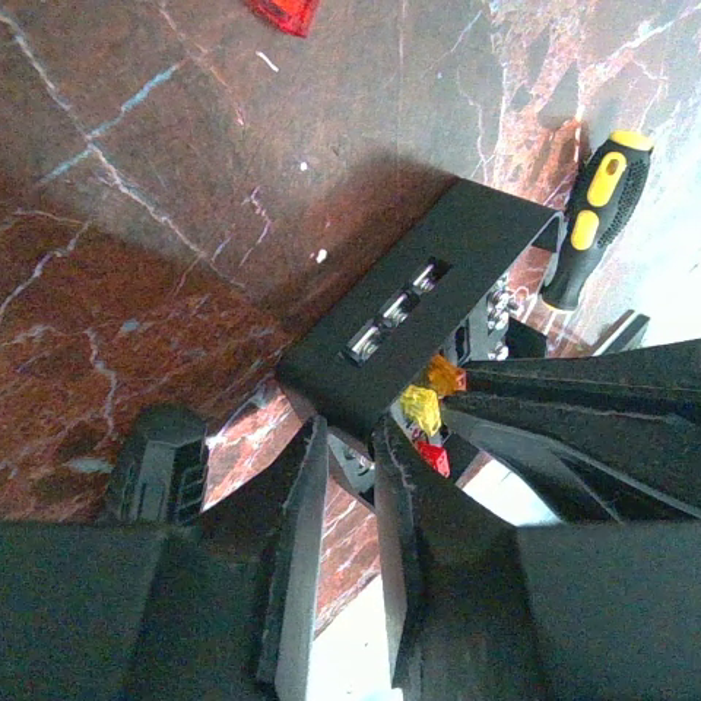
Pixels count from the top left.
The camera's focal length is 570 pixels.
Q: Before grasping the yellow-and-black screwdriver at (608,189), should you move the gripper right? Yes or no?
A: Yes.
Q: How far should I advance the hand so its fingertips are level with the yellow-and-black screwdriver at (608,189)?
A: 12.1 cm.
